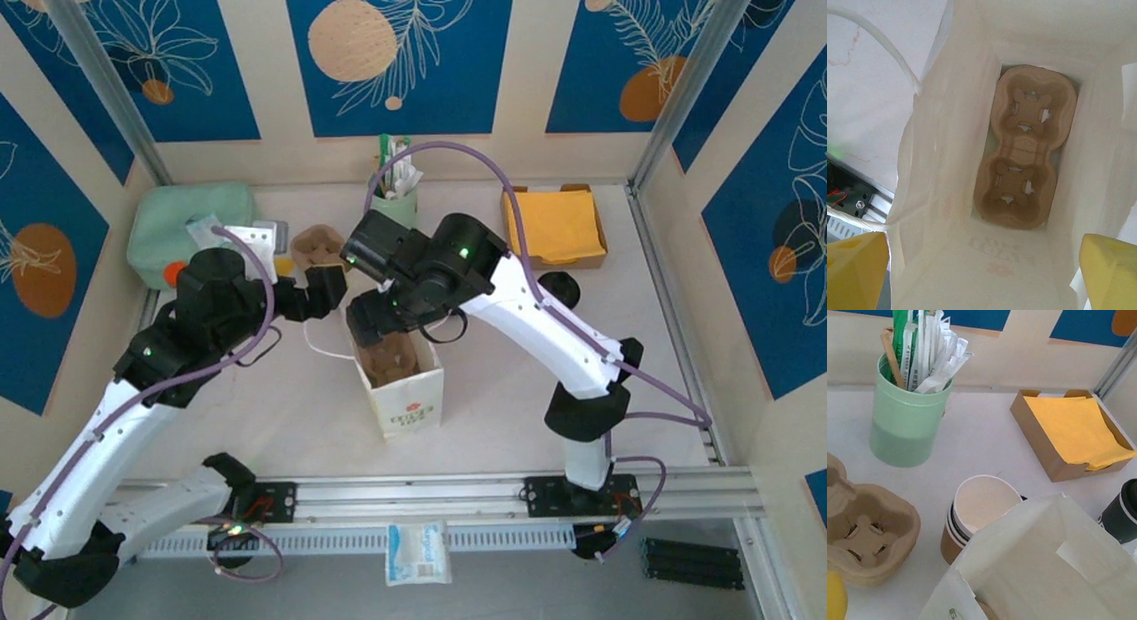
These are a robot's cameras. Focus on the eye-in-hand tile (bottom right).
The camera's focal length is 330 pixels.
### Determine whether the mint-green stirrer cup at (906, 418) is positioned to the right of the gripper in the frame.
A: Yes
B: No
B

### What's the forward offset of the mint-green stirrer cup at (906, 418) from the fingertips along the tool axis?
A: 20 cm
B: 37 cm
B

